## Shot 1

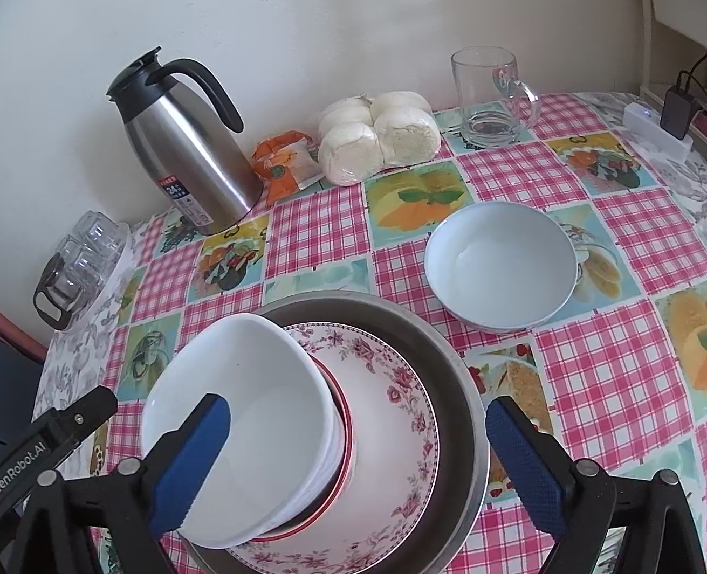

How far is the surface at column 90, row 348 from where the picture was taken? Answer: 0.433 meters
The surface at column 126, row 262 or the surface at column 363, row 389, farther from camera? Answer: the surface at column 126, row 262
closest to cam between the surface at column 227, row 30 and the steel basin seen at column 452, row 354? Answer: the steel basin seen at column 452, row 354
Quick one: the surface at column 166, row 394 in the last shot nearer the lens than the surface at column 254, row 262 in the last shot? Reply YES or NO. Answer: YES
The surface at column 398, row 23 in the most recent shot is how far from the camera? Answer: 0.375 meters
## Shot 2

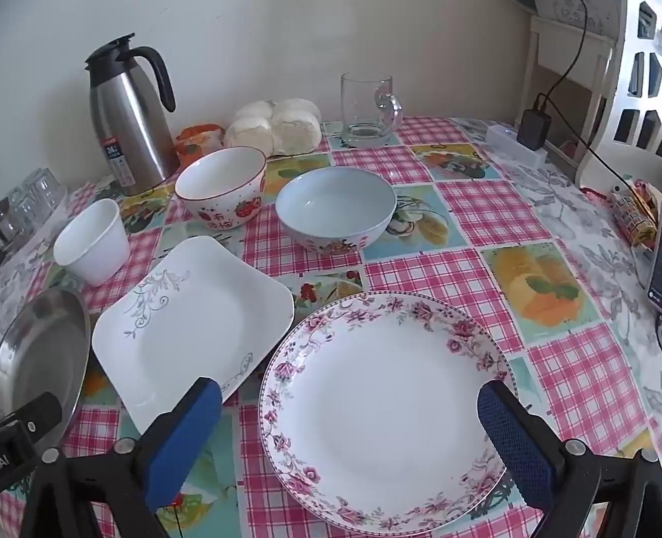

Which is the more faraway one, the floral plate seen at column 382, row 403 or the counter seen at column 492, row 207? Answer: the counter
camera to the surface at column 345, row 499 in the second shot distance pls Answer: 0.159 meters
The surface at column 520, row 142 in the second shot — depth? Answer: 0.434 meters
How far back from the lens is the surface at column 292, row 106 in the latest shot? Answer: 0.442 meters
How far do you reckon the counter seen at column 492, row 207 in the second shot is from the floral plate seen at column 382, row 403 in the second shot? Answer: 0.289 meters
